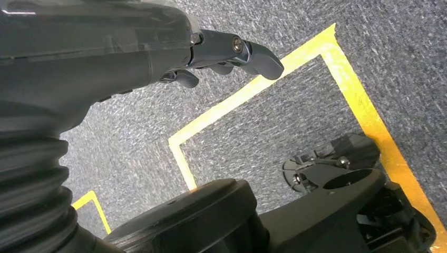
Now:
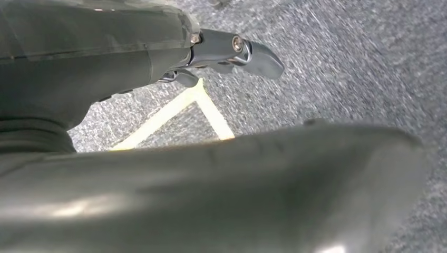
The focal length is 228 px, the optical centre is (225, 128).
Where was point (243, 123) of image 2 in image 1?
[393, 90]
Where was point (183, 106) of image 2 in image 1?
[301, 63]
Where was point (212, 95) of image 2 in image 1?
[348, 48]
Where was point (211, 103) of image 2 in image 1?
[345, 59]
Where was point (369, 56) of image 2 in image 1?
out of view
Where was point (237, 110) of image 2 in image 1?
[387, 71]
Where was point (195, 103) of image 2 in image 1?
[319, 58]
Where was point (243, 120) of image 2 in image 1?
[393, 86]
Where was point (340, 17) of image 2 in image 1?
out of view
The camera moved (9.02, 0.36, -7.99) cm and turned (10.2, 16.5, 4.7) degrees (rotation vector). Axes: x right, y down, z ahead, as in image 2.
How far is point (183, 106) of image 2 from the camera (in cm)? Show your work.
In image 1: (301, 63)
Lens distortion: small
Corrected for the turn = (301, 63) rotated by (-10.2, -16.5, -4.7) degrees = (228, 105)
Disparity in x = 228 - 183 = 45 px
Pixels from centre = 228 - 225 = 3 px
Depth = (focal length * move right - pixels from centre * move ahead) / disparity = (228 * 9.02 - 3 * (-7.99)) / 45 = (2056.56 - (-23.97)) / 45 = 2080.53 / 45 = 46.2 cm
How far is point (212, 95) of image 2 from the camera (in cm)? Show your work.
In image 1: (348, 48)
Lens distortion: small
Corrected for the turn = (348, 48) rotated by (-10.2, -16.5, -4.7) degrees = (265, 91)
Disparity in x = 265 - 212 = 53 px
Pixels from centre = 265 - 225 = 40 px
Depth = (focal length * move right - pixels from centre * move ahead) / disparity = (228 * 9.02 - 40 * (-7.99)) / 53 = (2056.56 - (-319.6)) / 53 = 2376.16 / 53 = 44.8 cm
